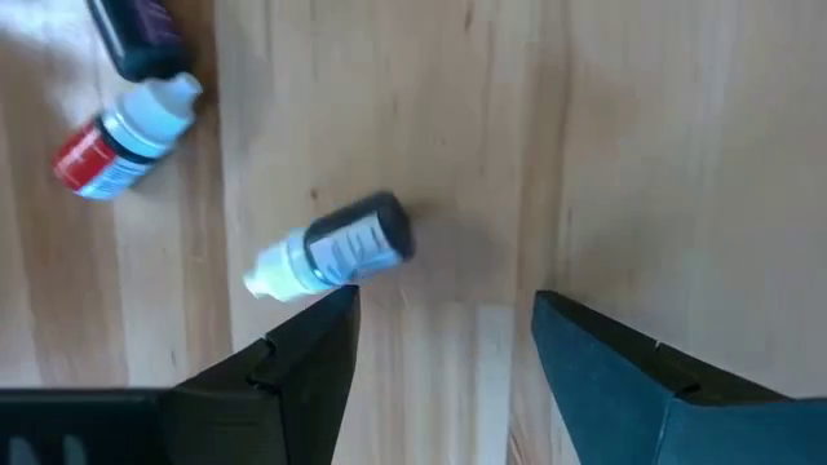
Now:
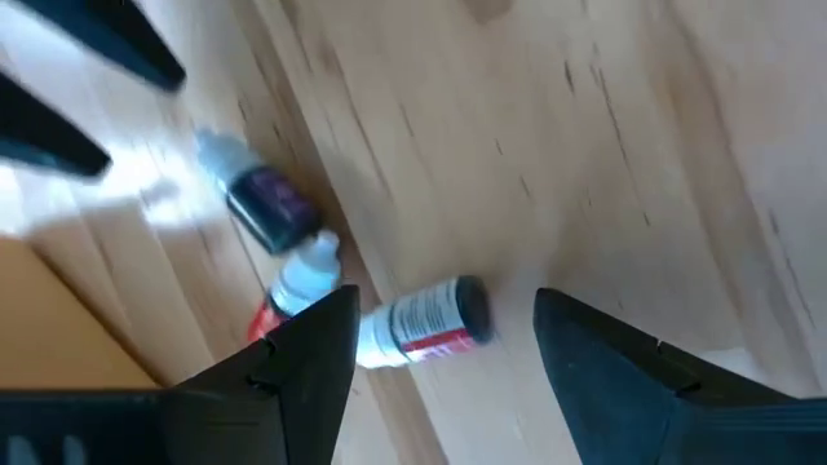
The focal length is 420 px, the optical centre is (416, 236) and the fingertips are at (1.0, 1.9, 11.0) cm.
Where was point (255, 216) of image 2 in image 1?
[113, 16]
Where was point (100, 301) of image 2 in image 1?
out of view
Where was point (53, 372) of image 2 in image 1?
out of view
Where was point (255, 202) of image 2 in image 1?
[119, 2]
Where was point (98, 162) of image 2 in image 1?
out of view
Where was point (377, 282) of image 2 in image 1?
[227, 146]
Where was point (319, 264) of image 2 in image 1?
[172, 105]
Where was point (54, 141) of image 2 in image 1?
out of view
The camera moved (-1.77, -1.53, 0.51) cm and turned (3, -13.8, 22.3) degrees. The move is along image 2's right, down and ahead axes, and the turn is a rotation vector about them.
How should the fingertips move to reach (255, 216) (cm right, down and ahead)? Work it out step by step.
Match in image 1: (113, 16)
Lens distortion: small
With the camera's turn undone = (113, 16) rotated by (-3, 13.8, -22.3) degrees = (203, 163)
Shift in y = 163 - 216 = -53 px
Pixels from centre = 163 - 236 = -73 px
Depth = (focal length * move down - pixels from centre * move ahead) / shift = (420 * (-1.53) - (-73) * 0.51) / (-53) = (-642.6 - (-37.23)) / (-53) = -605.37 / (-53) = 11.4 cm
Right of the camera = (x - centre x) * depth / focal length = (255 - 416) * 11.4 / 420 = -4.4 cm
Down from the camera = (y - centre y) * depth / focal length = (216 - 236) * 11.4 / 420 = -0.5 cm
From the fingertips = (right, down, depth) - fingertips = (-4.4, -0.5, 11.4) - (1.0, 1.9, 11.0) = (-5.4, -2.4, 0.4) cm
Between the fingers? no
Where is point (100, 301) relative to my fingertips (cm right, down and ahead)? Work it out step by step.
Match in image 1: out of view, so can't triangulate
Depth ≈ 18.9 cm
Right of the camera ≈ -14.4 cm
Down from the camera ≈ 3.0 cm
From the fingertips = (right, down, depth) - fingertips = (-14.4, 3.0, 18.9) - (1.0, 1.9, 11.0) = (-15.4, 1.1, 7.9) cm
Between the fingers? no
